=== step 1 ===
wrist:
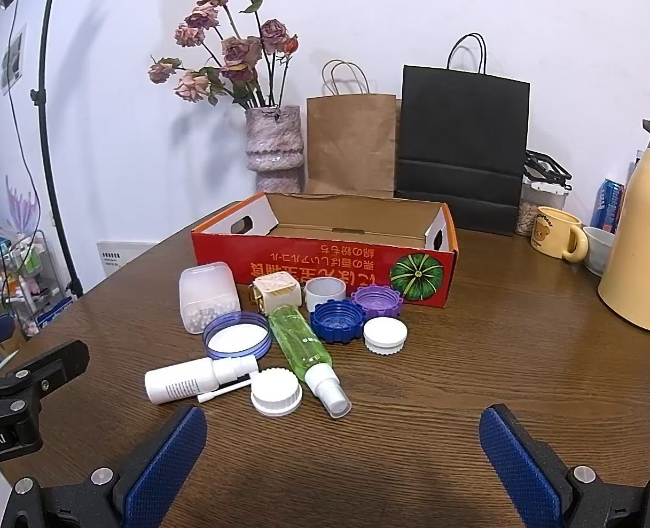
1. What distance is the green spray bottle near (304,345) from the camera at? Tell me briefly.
I'd estimate 25.9 centimetres.
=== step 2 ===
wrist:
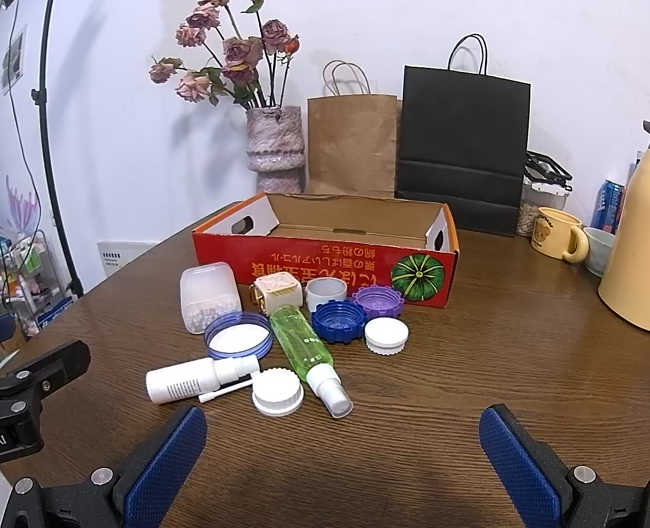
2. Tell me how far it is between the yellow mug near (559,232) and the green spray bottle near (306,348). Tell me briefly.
My estimate is 51.2 centimetres.
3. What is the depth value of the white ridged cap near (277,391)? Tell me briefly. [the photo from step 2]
It's 23.0 centimetres away.
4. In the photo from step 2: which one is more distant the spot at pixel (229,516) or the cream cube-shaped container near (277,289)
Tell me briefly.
The cream cube-shaped container near (277,289) is further.
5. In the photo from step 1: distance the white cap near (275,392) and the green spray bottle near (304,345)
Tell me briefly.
roughly 4.6 centimetres
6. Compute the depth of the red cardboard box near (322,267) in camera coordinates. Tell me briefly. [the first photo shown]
It's about 37.2 centimetres away.
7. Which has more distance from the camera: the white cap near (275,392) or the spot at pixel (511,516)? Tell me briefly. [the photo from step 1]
The white cap near (275,392) lies farther out.
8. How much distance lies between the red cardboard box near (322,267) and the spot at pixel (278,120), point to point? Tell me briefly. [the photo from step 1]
The distance is about 42.6 centimetres.
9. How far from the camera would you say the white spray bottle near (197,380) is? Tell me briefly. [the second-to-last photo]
Depth: 23.3 centimetres.
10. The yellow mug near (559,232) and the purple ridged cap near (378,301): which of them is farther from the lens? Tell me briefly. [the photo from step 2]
The yellow mug is the more distant one.
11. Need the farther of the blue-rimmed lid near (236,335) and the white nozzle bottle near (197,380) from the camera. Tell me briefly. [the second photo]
The blue-rimmed lid is more distant.
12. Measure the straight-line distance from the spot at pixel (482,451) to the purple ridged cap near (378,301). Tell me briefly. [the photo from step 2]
About 18.9 centimetres, straight-line.
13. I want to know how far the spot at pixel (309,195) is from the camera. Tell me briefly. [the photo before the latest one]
Somewhere near 57.7 centimetres.
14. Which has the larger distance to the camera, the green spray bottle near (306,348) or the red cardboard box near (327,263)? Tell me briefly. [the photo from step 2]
It's the red cardboard box.
